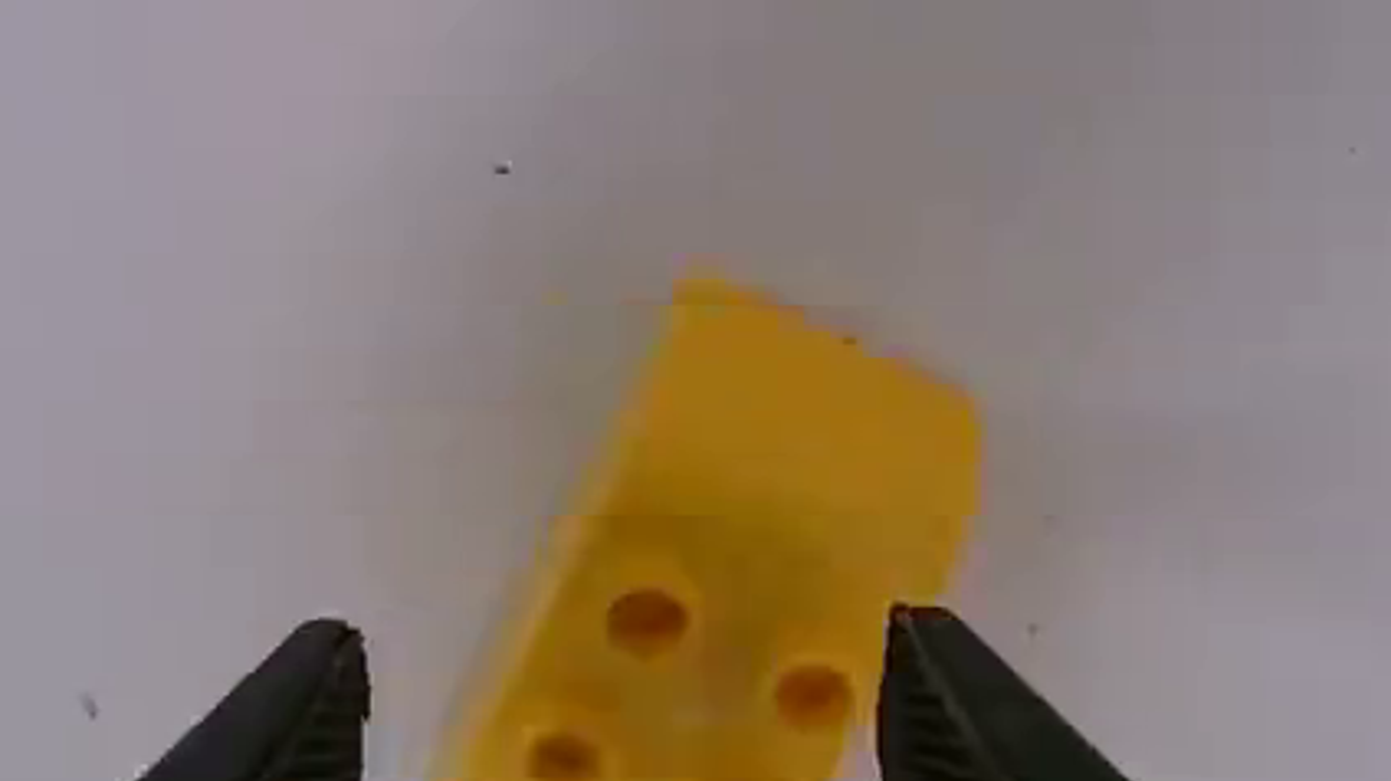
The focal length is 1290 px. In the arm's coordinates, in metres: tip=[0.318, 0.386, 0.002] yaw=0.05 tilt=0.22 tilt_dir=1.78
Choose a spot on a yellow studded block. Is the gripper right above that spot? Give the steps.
Yellow studded block: pixel (710, 608)
Where the gripper would land: (640, 573)
Error right in the image: about 0.006 m
Error up in the image: about -0.003 m
Image right, in the arm's axes = (cos(yaw), sin(yaw)) = (cos(0.05), sin(0.05)) = (0.999, 0.050)
Image up, in the arm's axes = (-sin(yaw), cos(yaw)) = (-0.050, 0.999)
Move = error right * image right + error up * image up = 0.006 * (0.999, 0.050) + (-0.003) * (-0.050, 0.999) = (0.006, -0.003) m
Goal = tip + move = (0.318, 0.386) + (0.006, -0.003) = (0.324, 0.383) m
Distance to move = sqrt(0.006^2 + (-0.003)^2) = 0.007 m
Lined up (within 0.02 m)? 0.007 < 0.02, so yes
